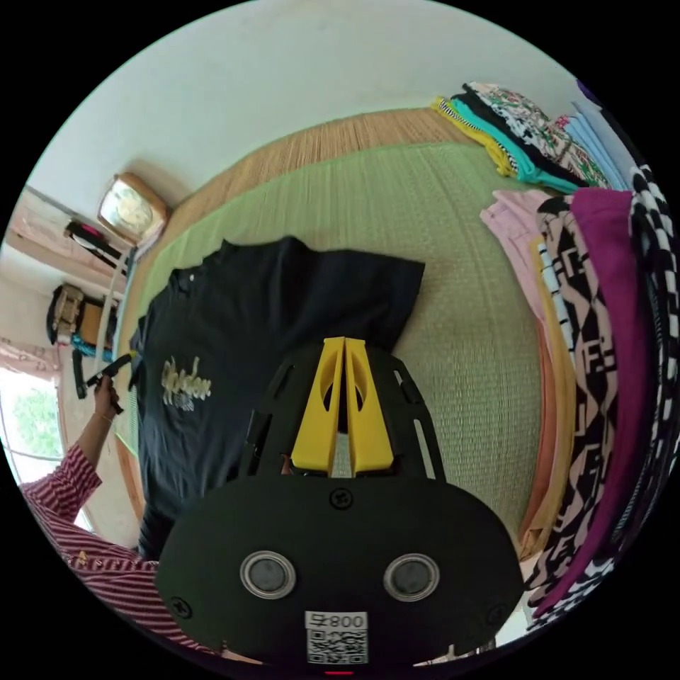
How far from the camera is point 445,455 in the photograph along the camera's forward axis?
201mm

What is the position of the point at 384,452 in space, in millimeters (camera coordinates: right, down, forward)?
(15, 37, 63)

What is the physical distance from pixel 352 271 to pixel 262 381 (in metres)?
0.211

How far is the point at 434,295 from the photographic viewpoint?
0.794 ft

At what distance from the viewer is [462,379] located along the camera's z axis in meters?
0.215

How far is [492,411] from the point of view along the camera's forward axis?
0.196m

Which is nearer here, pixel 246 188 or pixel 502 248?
pixel 502 248

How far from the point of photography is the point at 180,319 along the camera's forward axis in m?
0.384

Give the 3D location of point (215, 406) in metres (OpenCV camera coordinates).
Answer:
(-0.229, 0.106, 0.304)

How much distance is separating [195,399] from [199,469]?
0.483 feet

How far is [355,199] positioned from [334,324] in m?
0.248

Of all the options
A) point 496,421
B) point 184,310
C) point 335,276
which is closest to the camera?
point 496,421

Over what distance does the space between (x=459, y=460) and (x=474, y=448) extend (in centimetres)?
2.4

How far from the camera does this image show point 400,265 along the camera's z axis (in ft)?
0.834

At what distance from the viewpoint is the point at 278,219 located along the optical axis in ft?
1.159

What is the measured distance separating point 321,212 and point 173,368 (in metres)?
0.472

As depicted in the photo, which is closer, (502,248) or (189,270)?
(502,248)

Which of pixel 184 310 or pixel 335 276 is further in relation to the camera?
pixel 184 310

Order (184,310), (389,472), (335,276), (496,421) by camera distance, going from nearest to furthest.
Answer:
1. (389,472)
2. (496,421)
3. (335,276)
4. (184,310)

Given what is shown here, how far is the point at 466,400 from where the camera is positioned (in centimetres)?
20.9

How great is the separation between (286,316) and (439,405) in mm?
242

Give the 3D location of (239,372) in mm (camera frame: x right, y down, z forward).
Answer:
(-172, 43, 300)

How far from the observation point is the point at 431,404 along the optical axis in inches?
8.69
